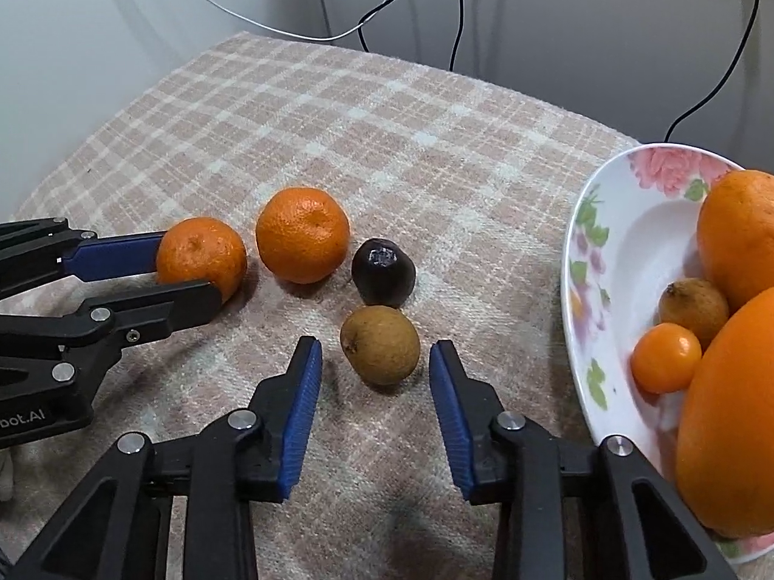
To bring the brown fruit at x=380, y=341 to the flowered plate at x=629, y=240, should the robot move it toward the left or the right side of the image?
right
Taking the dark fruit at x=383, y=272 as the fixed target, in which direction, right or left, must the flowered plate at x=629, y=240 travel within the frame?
left
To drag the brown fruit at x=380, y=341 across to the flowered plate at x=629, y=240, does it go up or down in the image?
up
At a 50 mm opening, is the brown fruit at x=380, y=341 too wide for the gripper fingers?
No
